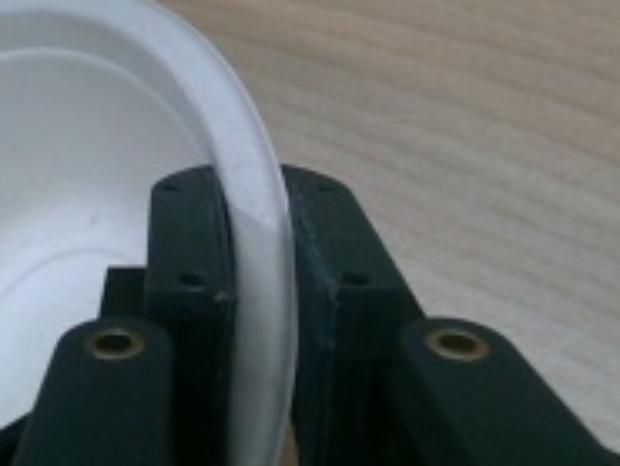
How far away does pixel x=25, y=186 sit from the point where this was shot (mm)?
About 155 mm

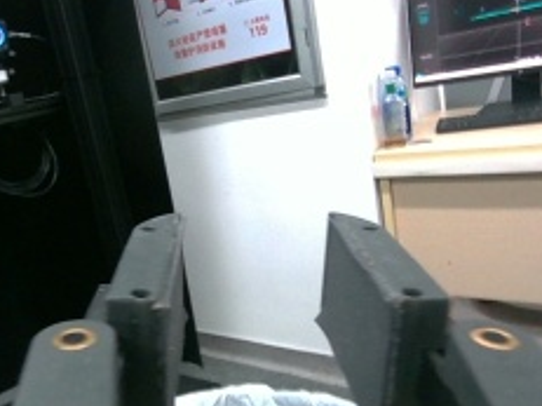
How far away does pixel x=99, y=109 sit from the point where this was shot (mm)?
About 1509 mm

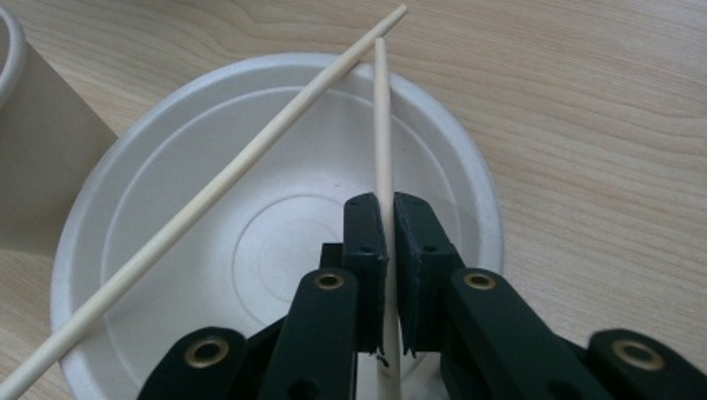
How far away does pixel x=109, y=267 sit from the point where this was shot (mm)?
About 120 mm

